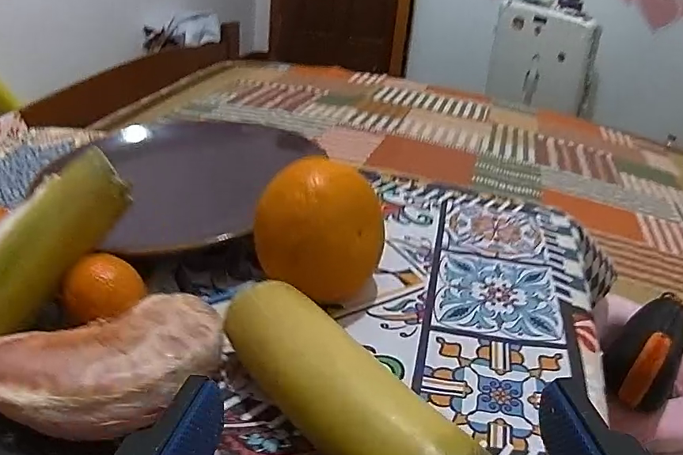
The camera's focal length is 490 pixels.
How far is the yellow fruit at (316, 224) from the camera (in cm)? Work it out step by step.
Real span ≈ 5.7 cm
Edges: (261, 197), (380, 257)
Span in pixels = sqrt((380 - 261)^2 + (257 - 197)^2) = 133 px
Distance = focal length * real span / span in pixels = 490 * 5.7 / 133 = 21.0 cm
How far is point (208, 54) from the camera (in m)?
1.239
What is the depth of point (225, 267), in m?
0.236
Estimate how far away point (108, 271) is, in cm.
17.0
